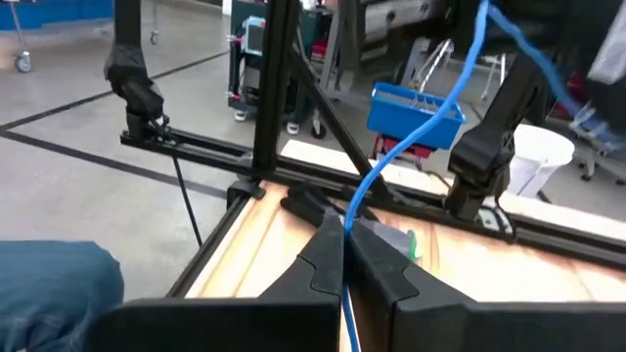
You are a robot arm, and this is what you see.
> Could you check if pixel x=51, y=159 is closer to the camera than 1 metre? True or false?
False.
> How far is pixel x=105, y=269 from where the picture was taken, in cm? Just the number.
47.9
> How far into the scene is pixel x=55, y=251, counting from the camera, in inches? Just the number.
17.8
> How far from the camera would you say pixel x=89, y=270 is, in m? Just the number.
0.459
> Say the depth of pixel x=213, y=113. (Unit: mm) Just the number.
2530
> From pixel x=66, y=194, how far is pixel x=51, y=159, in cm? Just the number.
36.2
